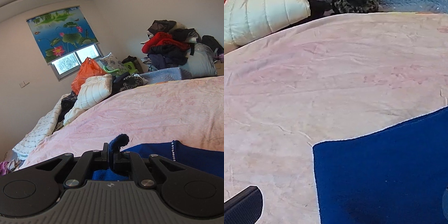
Depth-wise, which is further back, the white quilted jacket at <266, 11> or the surface at <329, 76>?
[A] the white quilted jacket at <266, 11> [B] the surface at <329, 76>

A

I'm trying to figure out if the pink bedspread at <289, 97> or the surface at <434, 36> is closer to the camera. Which?
[A] the surface at <434, 36> [B] the pink bedspread at <289, 97>

B

What's the camera depth reading for the surface at <394, 74>?
[A] 130 millimetres [B] 196 millimetres [C] 446 millimetres [D] 296 millimetres

C

Distance of the surface at <257, 146> from the lens?
[A] 193 millimetres [B] 343 millimetres

B

What's the additional depth of the surface at <233, 56> compared with the surface at <335, 79>?
[A] 2265 millimetres [B] 244 millimetres [C] 1078 millimetres [D] 513 millimetres

B

